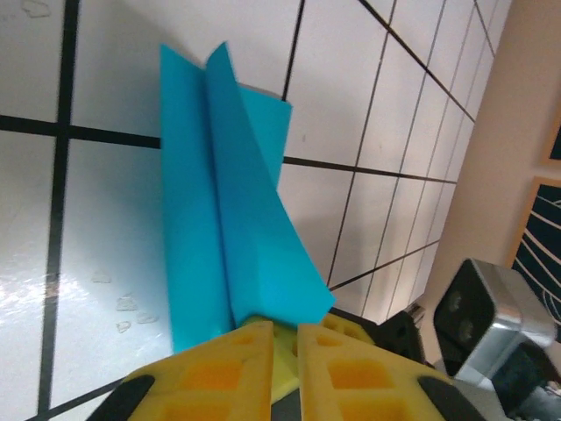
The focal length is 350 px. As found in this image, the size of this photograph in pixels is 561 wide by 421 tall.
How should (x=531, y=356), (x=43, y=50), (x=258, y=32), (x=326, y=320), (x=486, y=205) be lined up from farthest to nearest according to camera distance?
(x=486, y=205) → (x=326, y=320) → (x=258, y=32) → (x=531, y=356) → (x=43, y=50)

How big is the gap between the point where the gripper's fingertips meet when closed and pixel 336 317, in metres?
0.09

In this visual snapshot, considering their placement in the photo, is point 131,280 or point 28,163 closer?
point 28,163

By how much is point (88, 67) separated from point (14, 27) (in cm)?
1.9

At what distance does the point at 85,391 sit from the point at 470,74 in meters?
0.52

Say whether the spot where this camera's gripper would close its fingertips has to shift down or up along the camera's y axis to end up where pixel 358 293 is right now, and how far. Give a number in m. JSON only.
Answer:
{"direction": "down", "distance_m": 0.046}

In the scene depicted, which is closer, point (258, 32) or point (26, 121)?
point (26, 121)

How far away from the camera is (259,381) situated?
0.06 m

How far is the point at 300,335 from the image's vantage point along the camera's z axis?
80mm

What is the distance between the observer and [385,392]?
59mm

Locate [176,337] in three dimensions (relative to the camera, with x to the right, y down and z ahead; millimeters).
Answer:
(-46, 55, 153)

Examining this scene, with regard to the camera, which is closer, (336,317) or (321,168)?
(336,317)

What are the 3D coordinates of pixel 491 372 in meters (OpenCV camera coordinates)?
(0.083, 0.062, 0.133)

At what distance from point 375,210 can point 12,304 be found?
0.27 m

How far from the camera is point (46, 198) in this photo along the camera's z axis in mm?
104

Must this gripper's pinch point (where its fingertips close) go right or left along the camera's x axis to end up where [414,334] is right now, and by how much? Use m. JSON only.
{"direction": "right", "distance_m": 0.074}

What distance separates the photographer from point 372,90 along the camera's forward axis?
0.25 m

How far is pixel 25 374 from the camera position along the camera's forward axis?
113 millimetres

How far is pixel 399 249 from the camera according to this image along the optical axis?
0.42 meters

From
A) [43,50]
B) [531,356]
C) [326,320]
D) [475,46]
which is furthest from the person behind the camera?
[475,46]

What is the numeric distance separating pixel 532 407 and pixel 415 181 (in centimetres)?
29.4

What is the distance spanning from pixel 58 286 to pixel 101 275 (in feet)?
0.05

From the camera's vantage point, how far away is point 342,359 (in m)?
0.07

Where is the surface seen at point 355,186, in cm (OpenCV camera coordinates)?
(6.0, -2.0, 27.1)

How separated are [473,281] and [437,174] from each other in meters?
0.34

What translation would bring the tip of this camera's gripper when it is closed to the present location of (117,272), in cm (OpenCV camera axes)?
(-6.2, -1.2, 3.5)

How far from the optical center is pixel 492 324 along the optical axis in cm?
12.8
